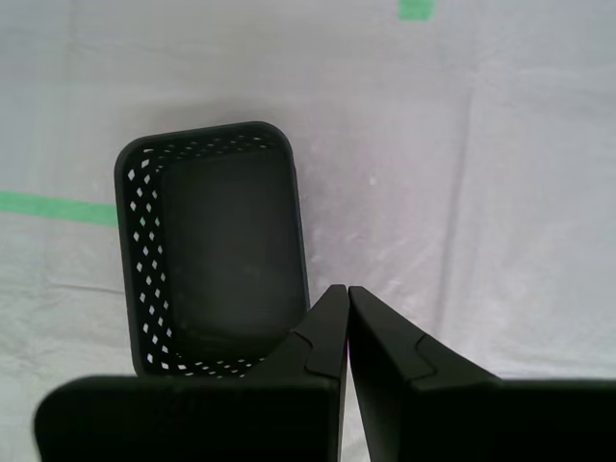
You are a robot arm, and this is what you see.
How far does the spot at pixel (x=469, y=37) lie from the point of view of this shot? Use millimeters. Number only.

307

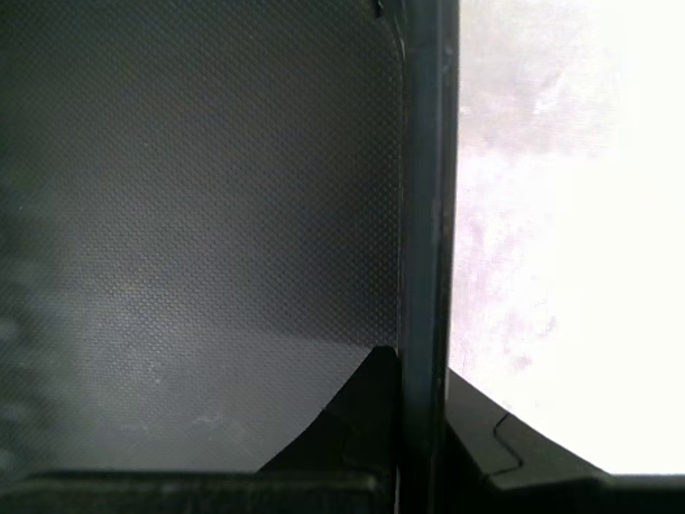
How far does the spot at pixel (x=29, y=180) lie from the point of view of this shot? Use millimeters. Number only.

164

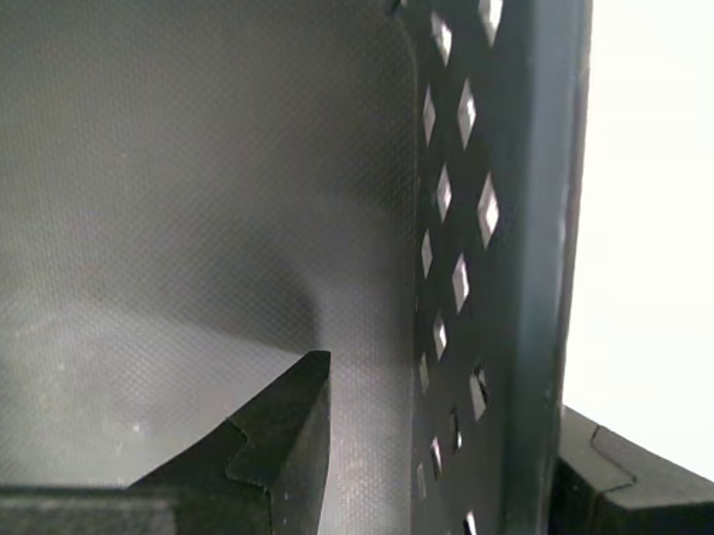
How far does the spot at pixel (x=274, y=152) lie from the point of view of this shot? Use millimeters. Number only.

105

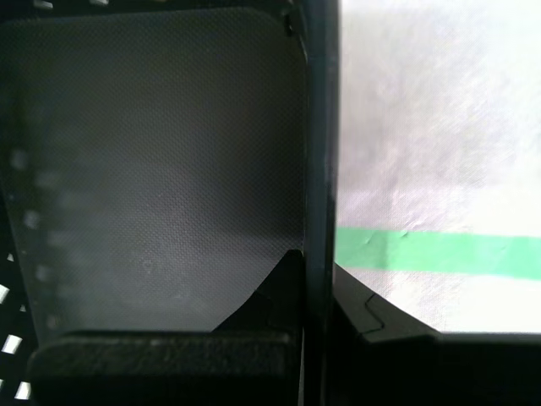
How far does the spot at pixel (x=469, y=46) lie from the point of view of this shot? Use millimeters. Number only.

137

